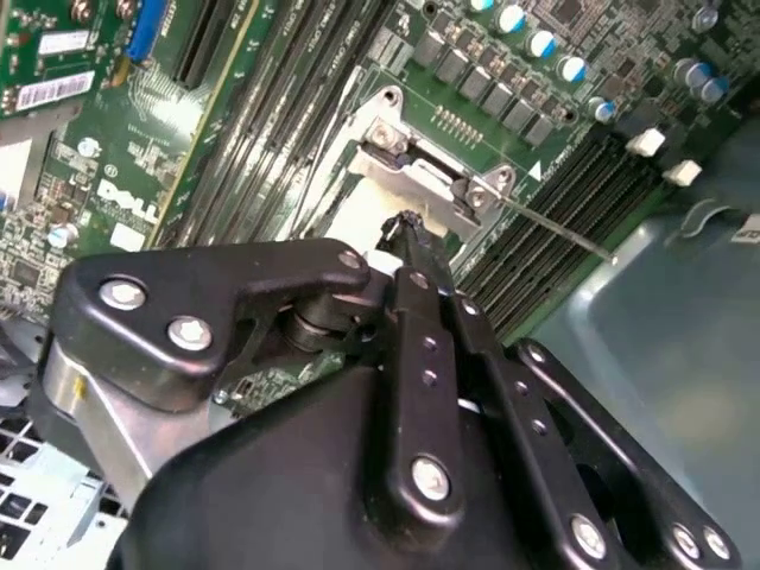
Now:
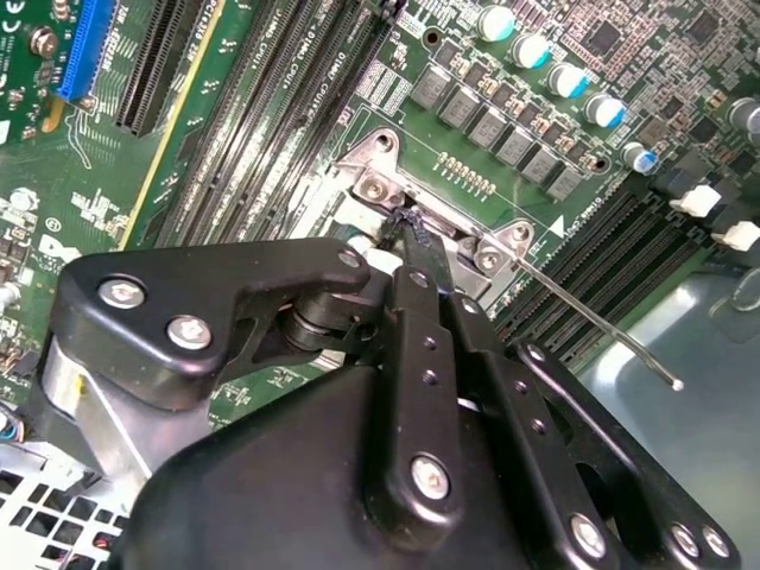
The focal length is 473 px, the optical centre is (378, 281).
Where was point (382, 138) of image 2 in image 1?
[389, 94]
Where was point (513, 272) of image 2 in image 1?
[499, 210]
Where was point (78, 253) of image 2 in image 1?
[130, 197]
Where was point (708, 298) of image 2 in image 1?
[663, 234]
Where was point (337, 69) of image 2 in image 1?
[353, 35]
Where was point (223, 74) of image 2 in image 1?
[262, 37]
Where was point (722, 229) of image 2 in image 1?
[668, 167]
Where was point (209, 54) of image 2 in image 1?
[256, 17]
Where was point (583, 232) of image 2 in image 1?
[557, 175]
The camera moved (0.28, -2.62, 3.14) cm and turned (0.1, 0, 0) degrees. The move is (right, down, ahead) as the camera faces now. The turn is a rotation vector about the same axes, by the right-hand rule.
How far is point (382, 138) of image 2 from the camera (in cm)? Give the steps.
Match in image 1: (389, 94)
Lens distortion: small
Without the rotation = (389, 94) rotated by (-0.1, 0, 0) degrees = (389, 95)
Disparity in y = 95 - 138 = -43 px
Pixels from centre = 95 - 281 = -186 px
Depth = (focal length * move down - pixels from centre * move ahead) / disparity = (473 * (-2.62) - (-186) * 3.14) / (-43) = (-1239.26 - (-584.04)) / (-43) = -655.22 / (-43) = 15.2 cm
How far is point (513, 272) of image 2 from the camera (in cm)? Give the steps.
Match in image 1: (499, 210)
Lens distortion: small
Without the rotation = (499, 210) rotated by (-0.1, 0, 0) degrees = (499, 211)
Disparity in y = 211 - 272 = -61 px
Pixels from centre = 211 - 281 = -70 px
Depth = (focal length * move down - pixels from centre * move ahead) / disparity = (473 * (-2.62) - (-70) * 3.14) / (-61) = (-1239.26 - (-219.8)) / (-61) = -1019.46 / (-61) = 16.7 cm
